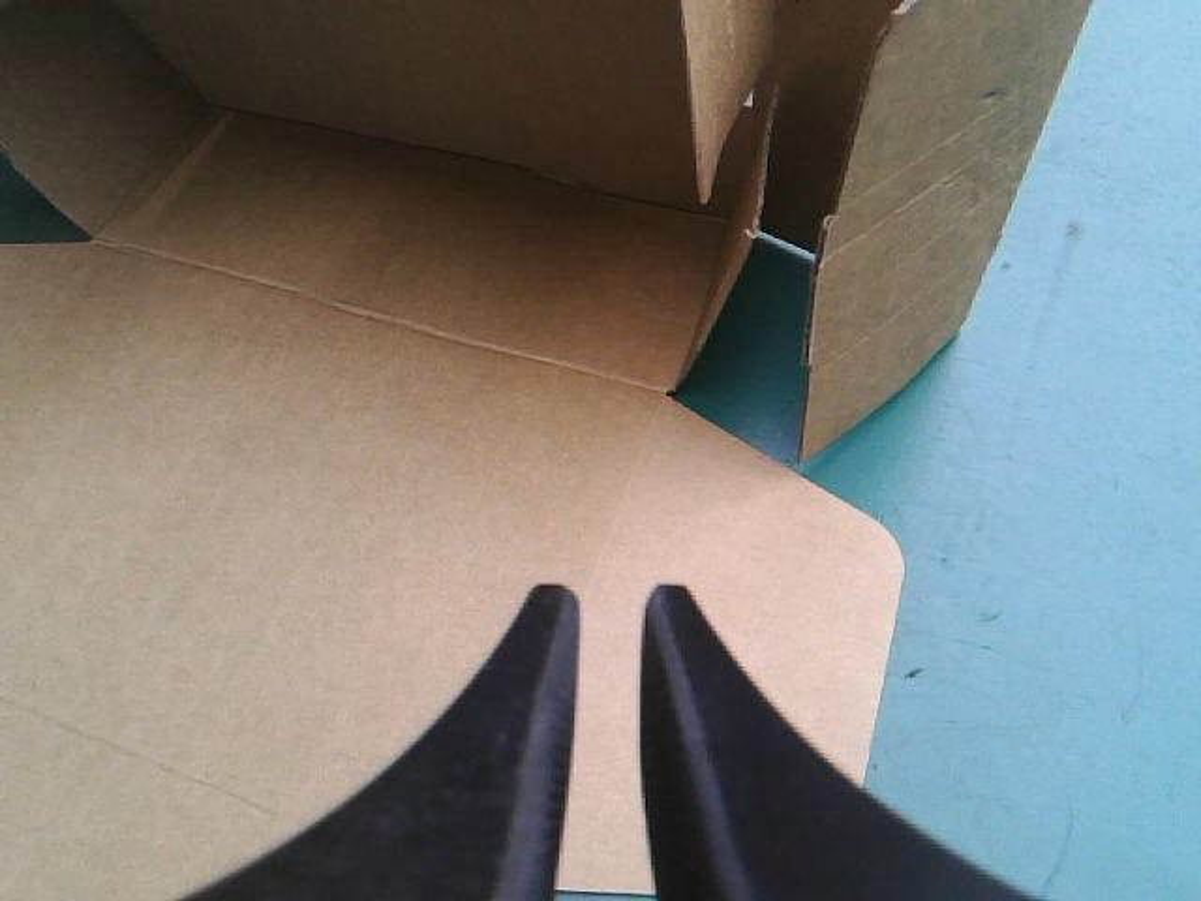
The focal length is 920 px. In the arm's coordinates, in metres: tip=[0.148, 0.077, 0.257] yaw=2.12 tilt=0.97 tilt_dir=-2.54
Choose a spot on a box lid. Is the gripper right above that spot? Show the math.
Box lid: pixel (340, 453)
Where the gripper would land: (637, 869)
Offset right in the image ≈ -0.110 m
Offset up in the image ≈ 0.139 m
Image right, in the arm's axes = (cos(yaw), sin(yaw)) = (cos(2.12), sin(2.12)) = (-0.522, 0.853)
Image up, in the arm's axes = (-sin(yaw), cos(yaw)) = (-0.853, -0.522)
Move = offset right · image right + offset up · image up = -0.110 · (-0.522, 0.853) + 0.139 · (-0.853, -0.522) = (-0.061, -0.166) m
New position = tip + move = (0.148, 0.077) + (-0.061, -0.166) = (0.087, -0.089) m
Length of the move = √((-0.061)² + (-0.166)²) = 0.177 m
Lined up (within 0.02 m)? 0.177 ≥ 0.02, so no
